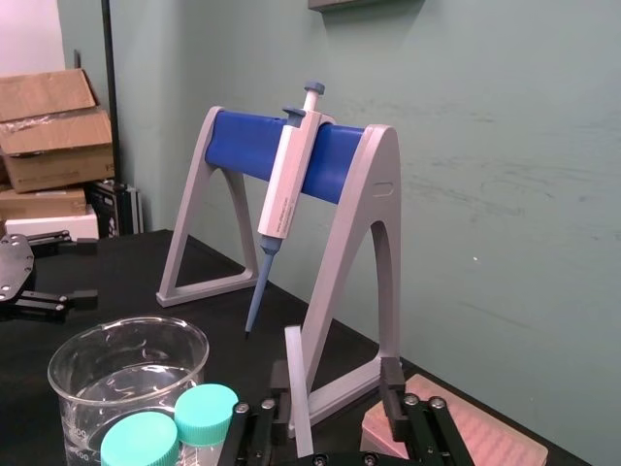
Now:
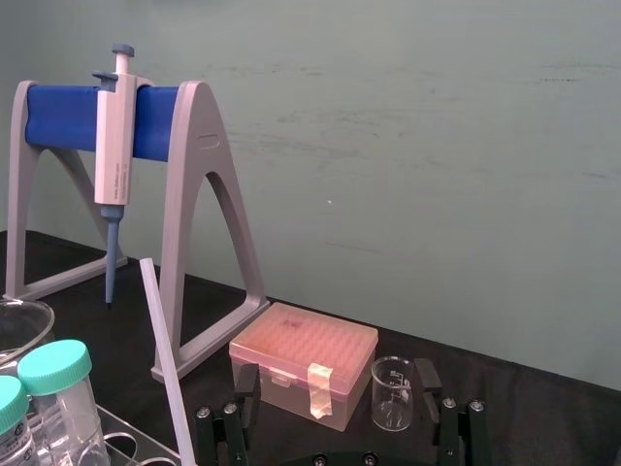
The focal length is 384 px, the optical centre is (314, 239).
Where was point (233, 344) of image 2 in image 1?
[368, 416]
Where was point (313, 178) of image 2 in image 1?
[462, 229]
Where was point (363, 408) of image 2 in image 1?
out of view
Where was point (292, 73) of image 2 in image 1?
[460, 117]
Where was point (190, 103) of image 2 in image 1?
[374, 148]
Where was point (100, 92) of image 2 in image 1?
[285, 127]
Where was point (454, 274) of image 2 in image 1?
out of view
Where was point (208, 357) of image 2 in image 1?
[333, 413]
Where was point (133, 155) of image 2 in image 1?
[301, 191]
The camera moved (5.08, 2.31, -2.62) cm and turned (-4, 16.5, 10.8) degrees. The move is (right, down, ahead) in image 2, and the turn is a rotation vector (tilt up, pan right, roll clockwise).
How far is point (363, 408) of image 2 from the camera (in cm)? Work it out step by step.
Match in image 1: out of view, so can't triangulate
Estimated depth: about 34.3 cm
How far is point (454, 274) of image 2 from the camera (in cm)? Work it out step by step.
Match in image 1: out of view, so can't triangulate
Estimated depth: about 68.7 cm
